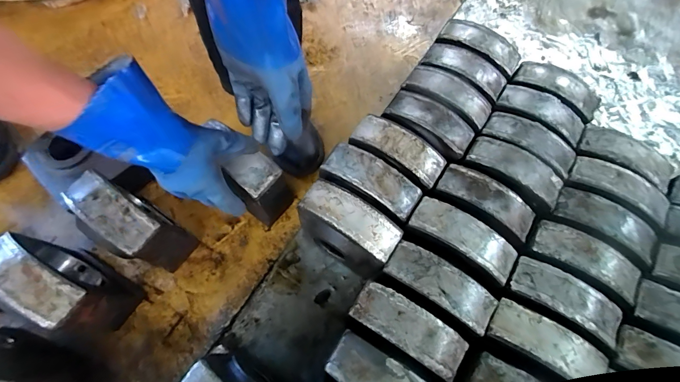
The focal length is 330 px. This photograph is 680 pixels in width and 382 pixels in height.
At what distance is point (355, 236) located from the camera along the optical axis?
0.479 m

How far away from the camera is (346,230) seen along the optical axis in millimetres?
479

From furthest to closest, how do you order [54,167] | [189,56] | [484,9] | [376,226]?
[484,9] → [189,56] → [54,167] → [376,226]

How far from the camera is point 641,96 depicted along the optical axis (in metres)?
0.854

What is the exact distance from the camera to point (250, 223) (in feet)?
2.181

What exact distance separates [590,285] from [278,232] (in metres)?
0.521

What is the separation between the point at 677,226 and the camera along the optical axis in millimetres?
565

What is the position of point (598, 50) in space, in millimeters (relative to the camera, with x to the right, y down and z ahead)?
(714, -387, 911)

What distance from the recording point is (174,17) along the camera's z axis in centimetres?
85.9

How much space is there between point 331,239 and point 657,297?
488 millimetres

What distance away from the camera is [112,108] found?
1.093ft

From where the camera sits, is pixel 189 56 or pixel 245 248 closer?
pixel 245 248

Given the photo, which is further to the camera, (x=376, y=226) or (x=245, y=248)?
(x=245, y=248)

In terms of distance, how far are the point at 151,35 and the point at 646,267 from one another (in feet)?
3.690

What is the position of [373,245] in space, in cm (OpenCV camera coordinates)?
(4.9, 8.0, 48.2)

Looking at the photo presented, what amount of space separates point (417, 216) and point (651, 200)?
0.393m

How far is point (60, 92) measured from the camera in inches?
11.92

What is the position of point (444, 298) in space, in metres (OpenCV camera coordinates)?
(0.142, 0.147, 0.451)

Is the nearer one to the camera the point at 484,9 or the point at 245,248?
the point at 245,248

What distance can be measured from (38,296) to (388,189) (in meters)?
0.497

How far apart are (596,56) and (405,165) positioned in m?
0.779

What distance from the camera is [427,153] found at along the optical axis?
545 millimetres

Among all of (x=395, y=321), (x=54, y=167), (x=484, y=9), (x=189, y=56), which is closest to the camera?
(x=395, y=321)
